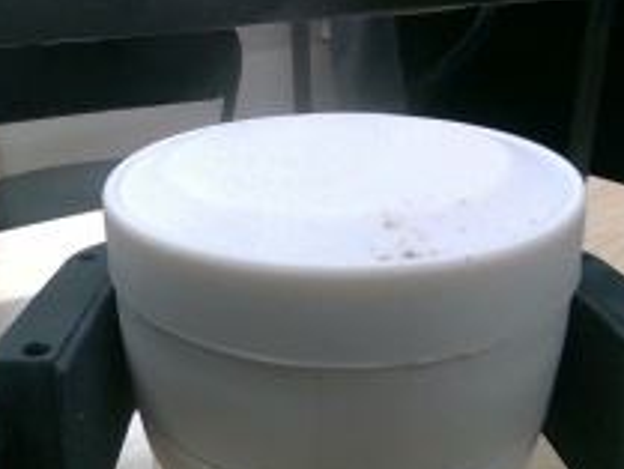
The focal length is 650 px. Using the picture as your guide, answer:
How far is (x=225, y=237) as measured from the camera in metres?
0.065

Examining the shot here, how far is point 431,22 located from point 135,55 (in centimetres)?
76.5

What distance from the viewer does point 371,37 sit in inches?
56.09

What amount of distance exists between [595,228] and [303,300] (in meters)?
0.458

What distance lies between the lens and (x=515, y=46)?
144.6cm

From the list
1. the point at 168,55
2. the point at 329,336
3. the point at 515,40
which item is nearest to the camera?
the point at 329,336

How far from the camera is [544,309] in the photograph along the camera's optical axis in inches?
2.84

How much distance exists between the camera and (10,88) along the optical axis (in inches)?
33.74

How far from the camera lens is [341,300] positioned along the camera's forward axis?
61 mm

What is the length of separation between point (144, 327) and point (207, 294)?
0.013 meters

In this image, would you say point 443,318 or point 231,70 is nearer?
point 443,318

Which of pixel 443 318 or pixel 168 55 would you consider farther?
pixel 168 55

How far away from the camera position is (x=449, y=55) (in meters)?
1.442

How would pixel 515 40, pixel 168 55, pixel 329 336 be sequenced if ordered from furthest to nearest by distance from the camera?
pixel 515 40 → pixel 168 55 → pixel 329 336

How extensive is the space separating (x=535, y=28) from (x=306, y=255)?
1.502 metres

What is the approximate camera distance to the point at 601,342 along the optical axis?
80 millimetres

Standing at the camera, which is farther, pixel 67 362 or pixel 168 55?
pixel 168 55

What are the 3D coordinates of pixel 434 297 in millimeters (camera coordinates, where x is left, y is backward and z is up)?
(-11, -62, -6)

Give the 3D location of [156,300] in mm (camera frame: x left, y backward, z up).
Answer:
(17, -68, -7)

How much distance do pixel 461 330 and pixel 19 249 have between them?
16.89 inches

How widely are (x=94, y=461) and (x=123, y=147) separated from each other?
1425 millimetres

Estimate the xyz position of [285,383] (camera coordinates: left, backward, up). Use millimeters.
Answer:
(3, -65, -15)

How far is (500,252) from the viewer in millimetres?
64
